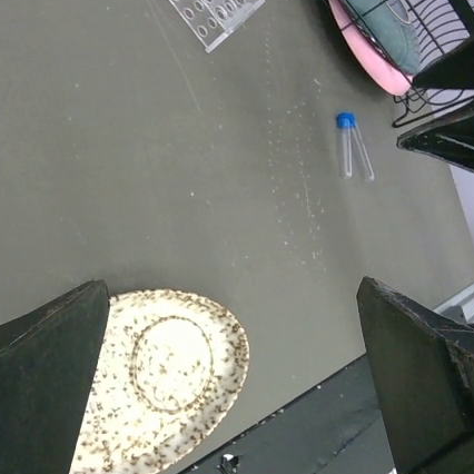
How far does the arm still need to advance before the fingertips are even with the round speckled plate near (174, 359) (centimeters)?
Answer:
~4.7 cm.
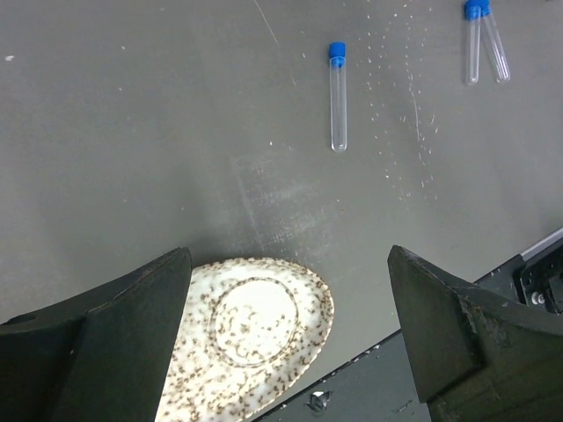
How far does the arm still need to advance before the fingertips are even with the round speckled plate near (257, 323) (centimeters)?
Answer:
~1.8 cm.
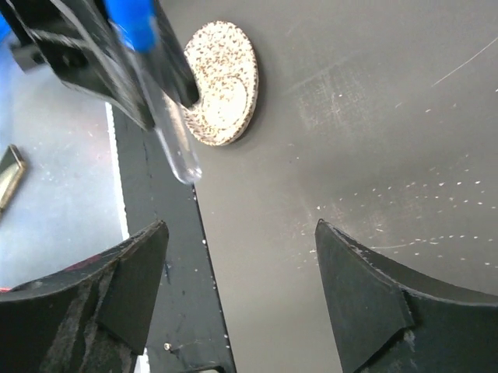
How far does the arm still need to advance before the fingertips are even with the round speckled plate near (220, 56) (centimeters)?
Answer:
~28.5 cm.
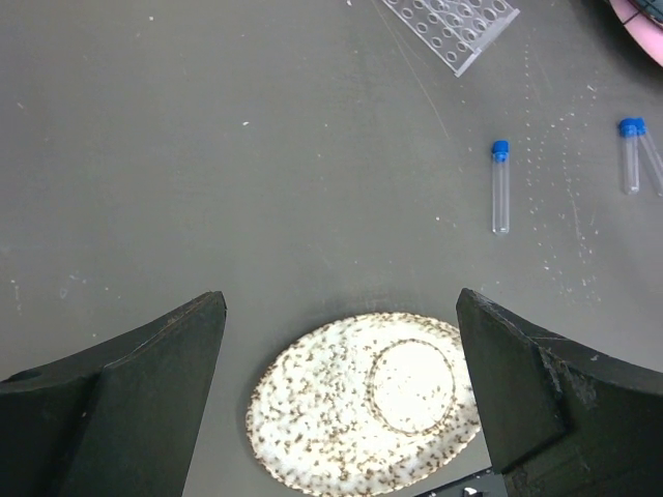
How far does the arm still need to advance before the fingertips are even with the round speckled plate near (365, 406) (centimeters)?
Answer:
~1.4 cm.
